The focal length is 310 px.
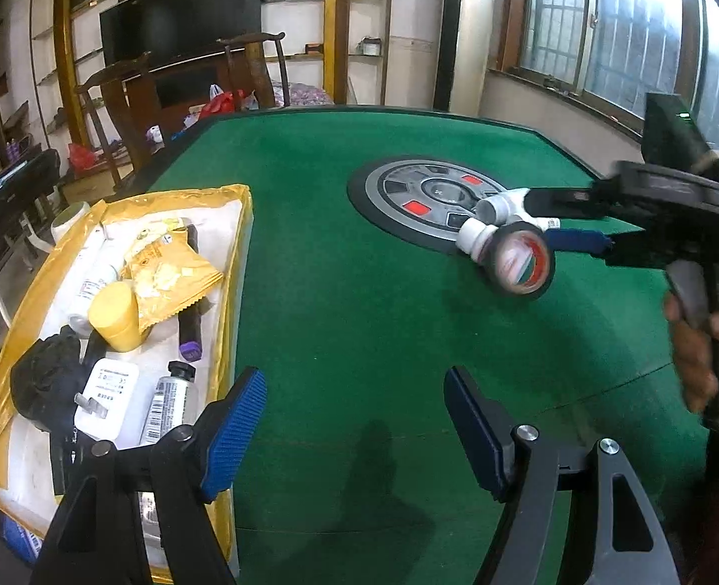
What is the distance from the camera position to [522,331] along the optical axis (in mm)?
196

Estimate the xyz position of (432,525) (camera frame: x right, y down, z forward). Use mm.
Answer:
(35, 110, 112)

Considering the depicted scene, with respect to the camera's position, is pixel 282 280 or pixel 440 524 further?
pixel 282 280

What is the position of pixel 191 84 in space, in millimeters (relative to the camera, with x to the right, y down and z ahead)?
(-1146, -1424, 1520)

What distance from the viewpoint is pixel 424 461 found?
0.447 ft

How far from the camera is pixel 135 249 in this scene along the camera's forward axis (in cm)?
20.9

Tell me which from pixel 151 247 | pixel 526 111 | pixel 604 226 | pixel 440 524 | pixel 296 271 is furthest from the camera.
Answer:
pixel 526 111

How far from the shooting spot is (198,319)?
0.577 feet

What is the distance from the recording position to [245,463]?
0.13 meters

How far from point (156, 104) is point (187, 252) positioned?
2339mm

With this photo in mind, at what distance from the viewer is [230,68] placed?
3.178 feet

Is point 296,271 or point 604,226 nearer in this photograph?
point 296,271

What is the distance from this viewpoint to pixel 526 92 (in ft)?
4.22

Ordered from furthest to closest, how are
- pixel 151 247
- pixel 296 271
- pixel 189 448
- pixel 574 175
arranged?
1. pixel 574 175
2. pixel 296 271
3. pixel 151 247
4. pixel 189 448

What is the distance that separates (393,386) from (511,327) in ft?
0.32

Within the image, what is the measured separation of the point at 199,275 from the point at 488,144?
20.75 inches

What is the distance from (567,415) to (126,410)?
0.821 feet

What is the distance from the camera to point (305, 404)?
0.16 meters

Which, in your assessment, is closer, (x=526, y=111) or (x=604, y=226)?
(x=604, y=226)

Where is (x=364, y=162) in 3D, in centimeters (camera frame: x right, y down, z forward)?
(0.7, -16.8, 37.3)

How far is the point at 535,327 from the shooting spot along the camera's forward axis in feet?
0.65

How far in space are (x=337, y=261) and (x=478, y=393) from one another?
168 mm

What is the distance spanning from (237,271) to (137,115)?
2.47m
